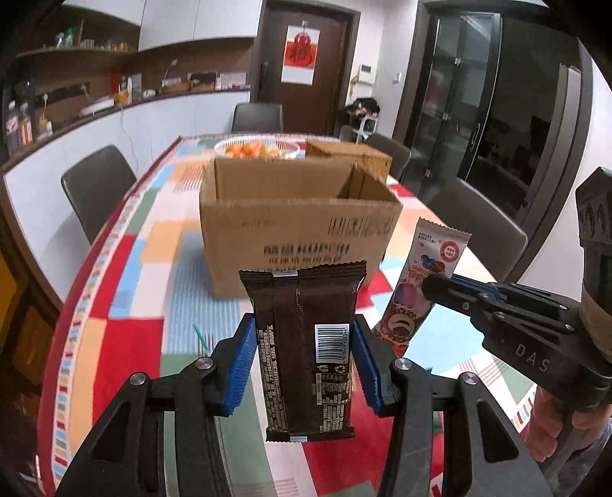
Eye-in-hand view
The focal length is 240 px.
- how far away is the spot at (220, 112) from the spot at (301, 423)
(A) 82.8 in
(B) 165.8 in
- (A)
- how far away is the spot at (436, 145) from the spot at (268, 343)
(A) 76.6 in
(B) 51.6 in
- (A)
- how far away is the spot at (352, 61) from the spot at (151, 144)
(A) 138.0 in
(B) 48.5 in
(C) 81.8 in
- (C)
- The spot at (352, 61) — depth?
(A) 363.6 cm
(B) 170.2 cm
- (B)
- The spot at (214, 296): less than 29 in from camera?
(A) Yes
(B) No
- (A)
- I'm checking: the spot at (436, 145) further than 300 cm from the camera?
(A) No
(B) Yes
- (A)
